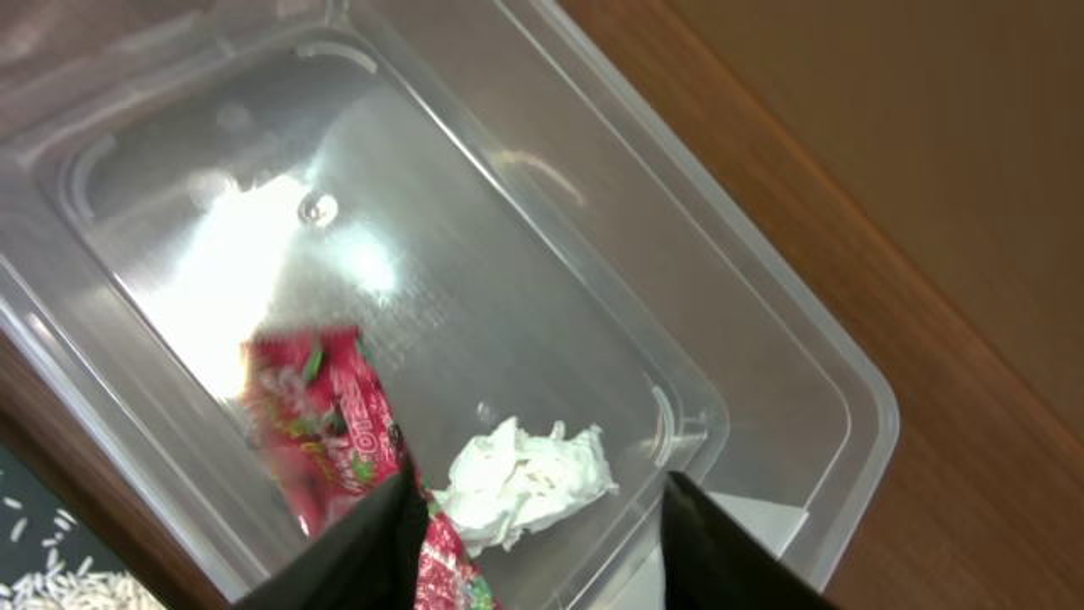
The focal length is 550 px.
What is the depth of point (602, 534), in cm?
25.2
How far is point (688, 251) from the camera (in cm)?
22.3
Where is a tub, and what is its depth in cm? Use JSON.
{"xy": [680, 287], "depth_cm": 24.2}
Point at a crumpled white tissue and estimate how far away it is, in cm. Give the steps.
Location: (525, 485)
Endpoints: (498, 425), (550, 525)
Size in pixels = √((550 - 498)² + (525 - 425)²) = 113 px
True size ≈ 4.3 cm
Distance from the camera = focal length × true size / size in pixels = 550 × 4.3 / 113 = 20.9 cm
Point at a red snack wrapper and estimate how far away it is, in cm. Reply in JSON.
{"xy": [322, 424], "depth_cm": 20.3}
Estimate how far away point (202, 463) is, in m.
0.21
